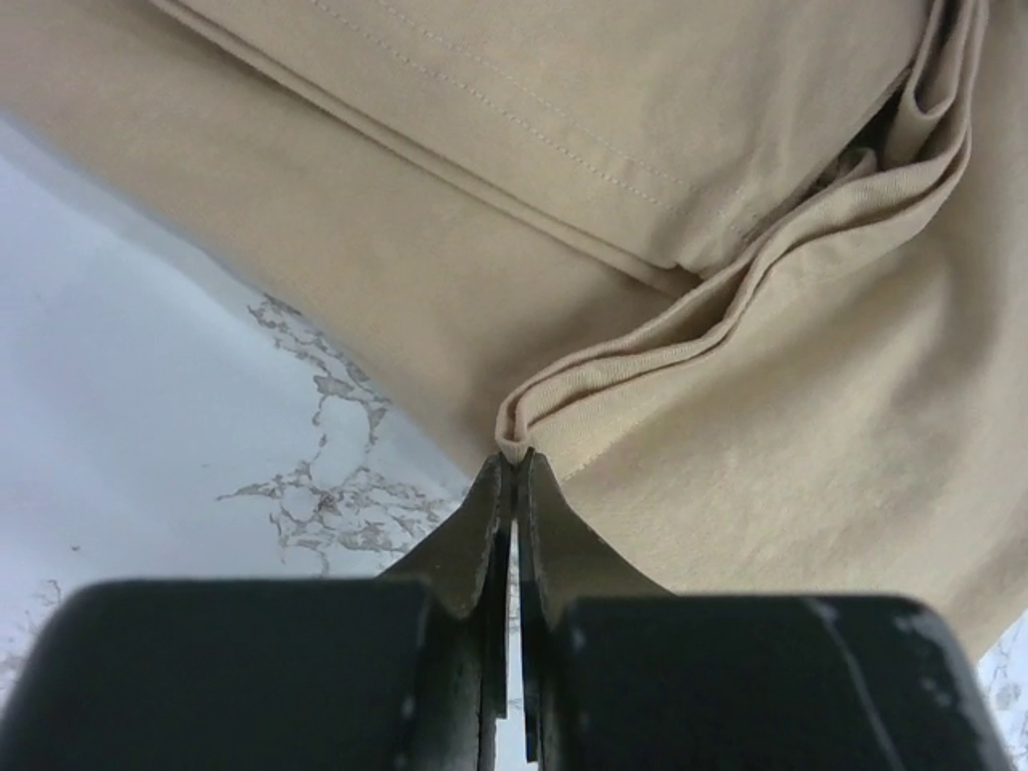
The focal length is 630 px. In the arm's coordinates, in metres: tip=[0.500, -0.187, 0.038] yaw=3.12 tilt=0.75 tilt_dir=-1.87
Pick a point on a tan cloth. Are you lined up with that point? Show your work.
Tan cloth: pixel (633, 196)
Spot straight below the gripper: (500, 448)
Error right in the picture ≈ 0.036 m
Error up in the picture ≈ 0.065 m
Picture right, in the arm's axes = (cos(yaw), sin(yaw)) = (cos(3.12), sin(3.12)) = (-1.000, 0.022)
Picture up, in the arm's axes = (-sin(yaw), cos(yaw)) = (-0.022, -1.000)
Move = error right × picture right + error up × picture up = 0.036 × (-1.000, 0.022) + 0.065 × (-0.022, -1.000) = (-0.037, -0.064) m
Goal = tip + move = (0.500, -0.187) + (-0.037, -0.064) = (0.463, -0.251) m
Distance to move = √((-0.037)² + (-0.064)²) = 0.074 m
Lined up (within 0.02 m)? 0.074 ≥ 0.02, so no
